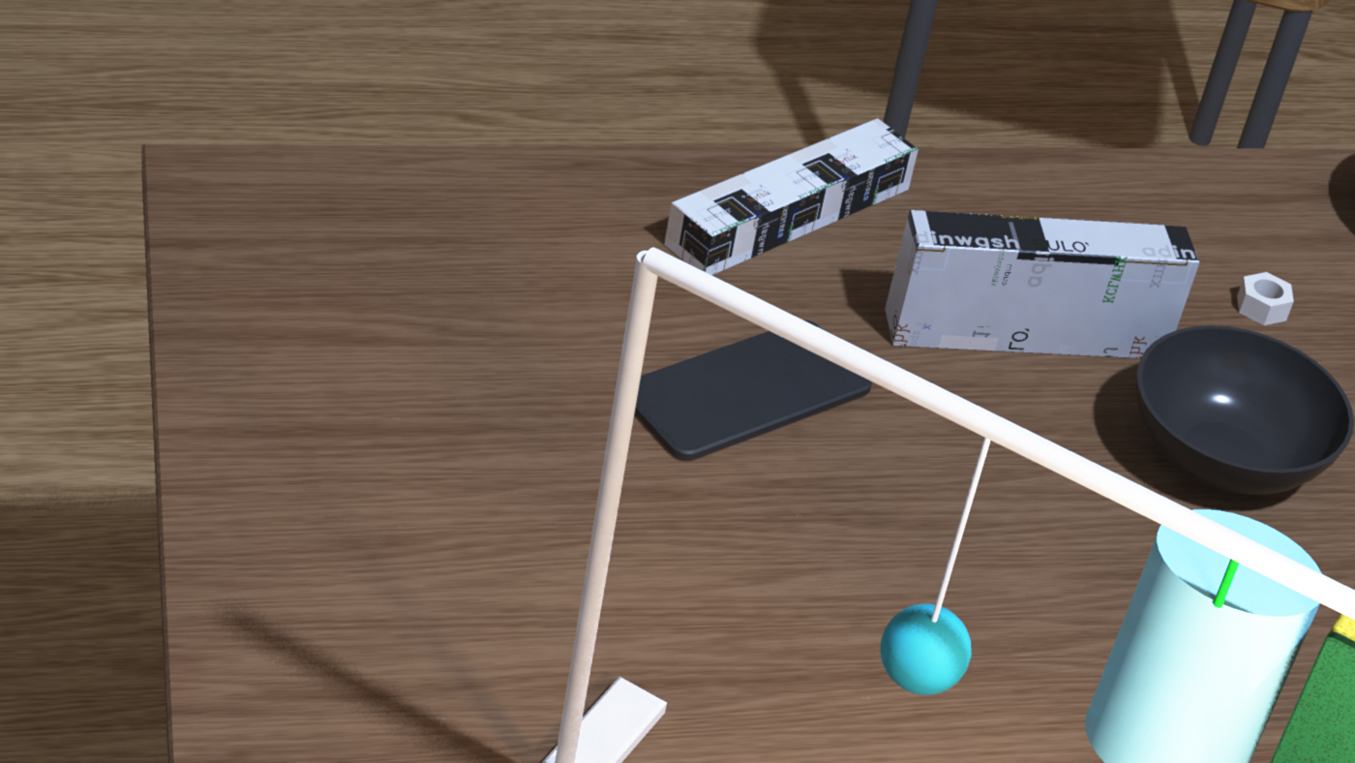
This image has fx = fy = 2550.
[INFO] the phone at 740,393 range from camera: 1.56 m
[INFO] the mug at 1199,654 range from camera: 1.03 m
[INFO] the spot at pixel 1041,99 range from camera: 3.24 m
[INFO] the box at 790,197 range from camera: 1.67 m
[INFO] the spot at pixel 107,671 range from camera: 2.31 m
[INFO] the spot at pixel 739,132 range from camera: 3.09 m
